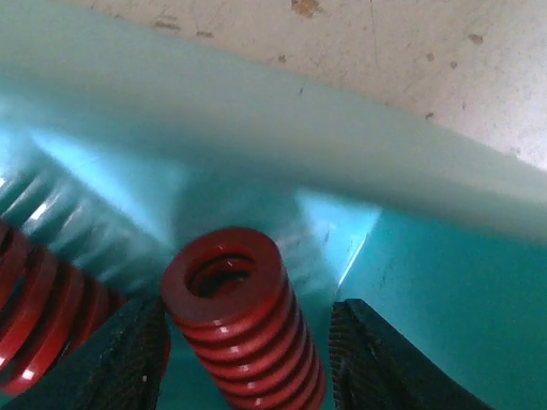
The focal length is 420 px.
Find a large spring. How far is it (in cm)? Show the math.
Position in the image: (229, 299)
Edges: (196, 352), (301, 311)
Size in pixels = √((301 - 196)² + (352 - 311)²) = 113 px
Actual size ≈ 2.5 cm
Depth = focal length · actual size / size in pixels = 420 · 2.5 / 113 = 9.3 cm
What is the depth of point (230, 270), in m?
0.106
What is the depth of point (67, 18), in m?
0.083
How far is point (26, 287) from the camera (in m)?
0.094
